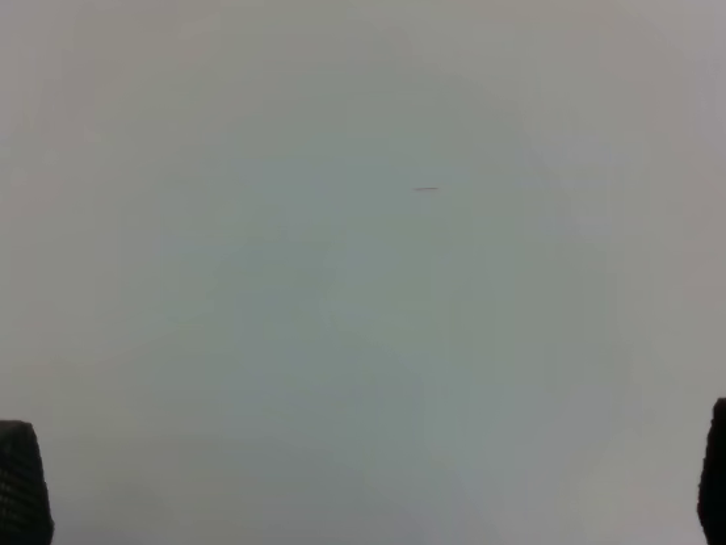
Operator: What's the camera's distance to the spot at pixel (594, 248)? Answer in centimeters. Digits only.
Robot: 43.2
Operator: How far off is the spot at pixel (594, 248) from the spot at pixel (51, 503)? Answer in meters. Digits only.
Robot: 0.296
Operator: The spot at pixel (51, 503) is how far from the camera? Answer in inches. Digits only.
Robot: 14.1
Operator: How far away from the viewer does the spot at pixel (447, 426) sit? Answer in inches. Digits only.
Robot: 14.9
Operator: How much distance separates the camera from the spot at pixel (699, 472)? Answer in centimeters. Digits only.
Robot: 36.7
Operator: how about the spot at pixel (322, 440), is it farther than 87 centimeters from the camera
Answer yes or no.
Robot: no
